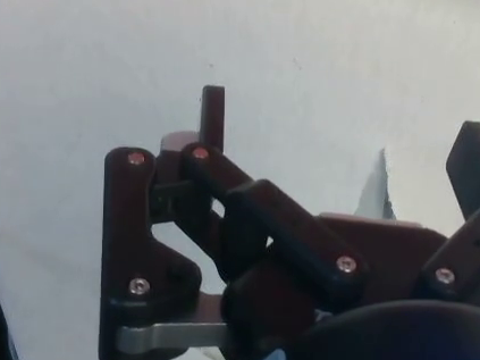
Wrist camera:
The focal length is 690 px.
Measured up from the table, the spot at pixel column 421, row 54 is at 0mm.
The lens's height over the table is 507mm.
